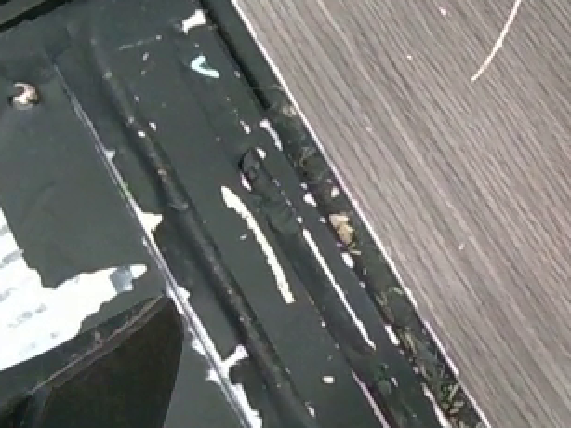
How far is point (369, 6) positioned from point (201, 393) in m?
0.158

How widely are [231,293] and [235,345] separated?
0.019 m

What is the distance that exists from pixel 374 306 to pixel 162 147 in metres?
0.099

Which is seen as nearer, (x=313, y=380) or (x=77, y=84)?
(x=313, y=380)

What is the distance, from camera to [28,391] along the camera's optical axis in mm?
101

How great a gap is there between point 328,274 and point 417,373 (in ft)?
0.154

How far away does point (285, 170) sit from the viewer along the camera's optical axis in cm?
27.5

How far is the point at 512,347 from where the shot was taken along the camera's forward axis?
244 millimetres

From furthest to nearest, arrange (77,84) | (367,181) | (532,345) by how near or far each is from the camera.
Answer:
(77,84) > (367,181) > (532,345)

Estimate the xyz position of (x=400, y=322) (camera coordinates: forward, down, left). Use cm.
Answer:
(25.4, 3.8, -4.1)

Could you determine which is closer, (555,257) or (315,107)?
(555,257)

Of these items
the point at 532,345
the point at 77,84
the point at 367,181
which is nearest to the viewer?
the point at 532,345

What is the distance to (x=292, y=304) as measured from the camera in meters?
0.261

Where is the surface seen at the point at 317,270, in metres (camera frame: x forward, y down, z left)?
(0.263, 0.020, -0.012)

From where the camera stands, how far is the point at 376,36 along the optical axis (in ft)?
0.924

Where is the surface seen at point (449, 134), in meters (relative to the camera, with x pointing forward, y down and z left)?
(0.267, -0.029, -0.061)

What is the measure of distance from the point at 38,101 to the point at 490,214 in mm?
175

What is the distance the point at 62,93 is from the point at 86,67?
1.4 centimetres

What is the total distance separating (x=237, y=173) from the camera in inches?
10.90

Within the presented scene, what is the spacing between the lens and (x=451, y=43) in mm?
275

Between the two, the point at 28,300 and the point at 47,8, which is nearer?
the point at 28,300

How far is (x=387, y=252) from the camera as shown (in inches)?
10.24

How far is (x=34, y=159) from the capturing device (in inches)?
11.34
